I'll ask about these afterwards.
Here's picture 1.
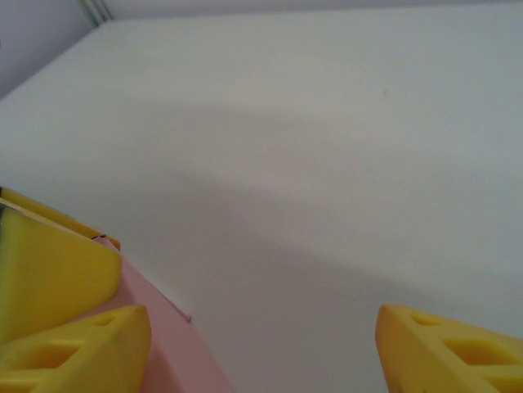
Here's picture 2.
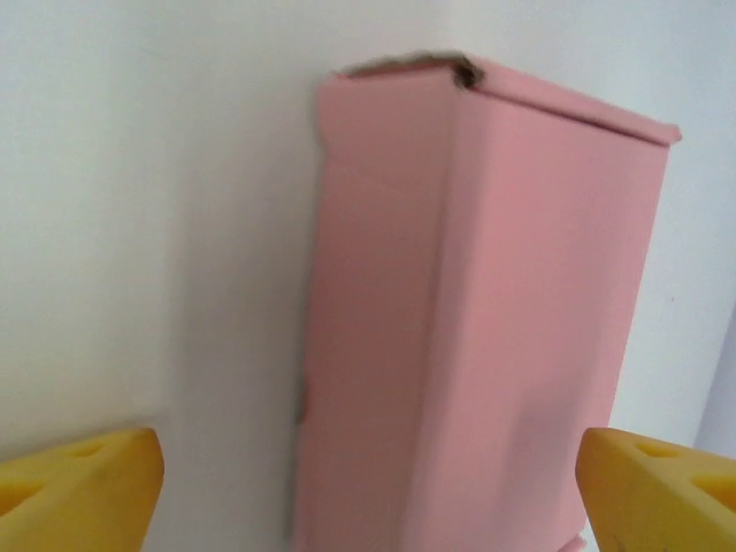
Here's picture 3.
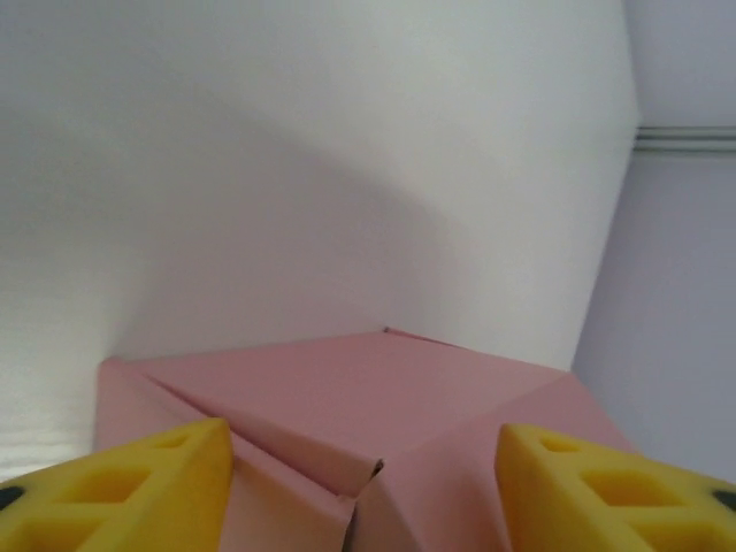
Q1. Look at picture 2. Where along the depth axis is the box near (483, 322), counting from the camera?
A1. 0.085 m

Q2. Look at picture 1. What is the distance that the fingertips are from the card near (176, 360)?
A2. 0.128 m

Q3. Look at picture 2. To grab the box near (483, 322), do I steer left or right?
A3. Right

